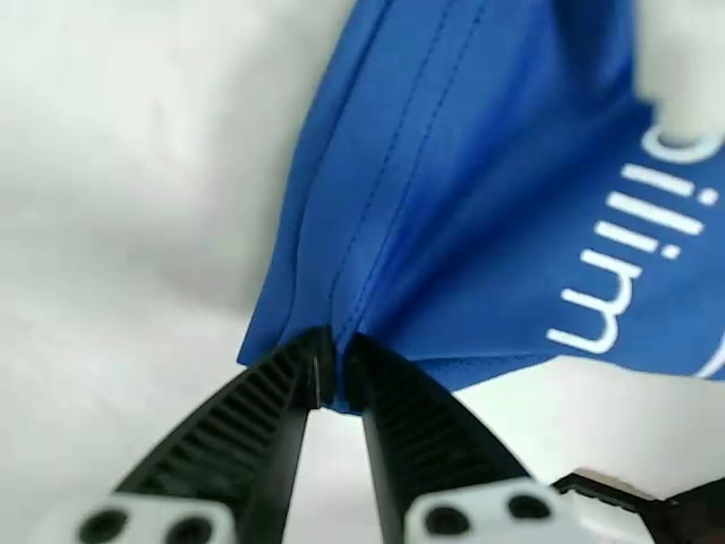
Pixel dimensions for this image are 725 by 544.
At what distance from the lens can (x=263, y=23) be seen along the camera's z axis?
11.9cm

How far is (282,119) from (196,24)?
2.8cm

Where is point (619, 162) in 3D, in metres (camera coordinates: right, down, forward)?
(0.070, -0.030, 0.140)

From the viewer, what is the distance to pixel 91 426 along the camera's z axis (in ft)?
0.616

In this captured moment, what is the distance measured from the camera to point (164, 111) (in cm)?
12.8

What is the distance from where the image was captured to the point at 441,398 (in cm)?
10.4

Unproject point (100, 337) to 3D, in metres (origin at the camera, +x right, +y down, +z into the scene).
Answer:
(-0.084, 0.021, 0.166)

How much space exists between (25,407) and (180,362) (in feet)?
0.194

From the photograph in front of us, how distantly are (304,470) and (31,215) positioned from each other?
0.139m

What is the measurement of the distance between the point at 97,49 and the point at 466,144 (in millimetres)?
91

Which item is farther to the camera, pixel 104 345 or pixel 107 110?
pixel 104 345

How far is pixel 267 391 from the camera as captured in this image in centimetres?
10.7

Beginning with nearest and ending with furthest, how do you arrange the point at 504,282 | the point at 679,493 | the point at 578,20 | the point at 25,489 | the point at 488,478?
1. the point at 488,478
2. the point at 578,20
3. the point at 504,282
4. the point at 25,489
5. the point at 679,493

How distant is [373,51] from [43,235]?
10.3 centimetres

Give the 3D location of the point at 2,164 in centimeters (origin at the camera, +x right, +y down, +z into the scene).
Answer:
(-9.3, -2.8, 13.2)

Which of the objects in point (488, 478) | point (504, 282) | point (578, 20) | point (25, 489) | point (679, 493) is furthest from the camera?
point (679, 493)

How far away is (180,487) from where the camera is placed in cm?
8.2

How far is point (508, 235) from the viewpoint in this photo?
0.480 feet

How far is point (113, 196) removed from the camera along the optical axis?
0.139 meters

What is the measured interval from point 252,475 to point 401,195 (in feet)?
0.251

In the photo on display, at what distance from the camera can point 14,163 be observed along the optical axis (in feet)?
0.433

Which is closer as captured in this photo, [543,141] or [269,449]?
[269,449]
